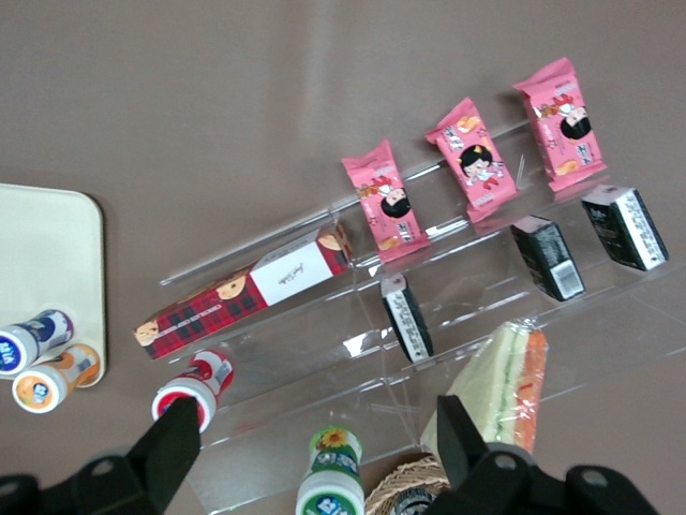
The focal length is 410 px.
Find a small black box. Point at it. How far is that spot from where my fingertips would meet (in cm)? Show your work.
Where the fingertips would meet: pixel (321, 400), depth: about 15.5 cm
Small black box: pixel (537, 235), depth: about 36.0 cm
Ahead = object depth - fingertip depth = 36.0 - 15.5 = 20.5 cm
Right of the fingertips: about 17.6 cm
Down from the fingertips: about -7.3 cm
Distance = sqrt(ahead^2 + right^2 + down^2) = sqrt(20.5^2 + 17.6^2 + (-7.3)^2) = 28.0 cm
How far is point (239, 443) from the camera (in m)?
0.415
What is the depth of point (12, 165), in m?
0.514
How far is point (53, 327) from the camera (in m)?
0.523
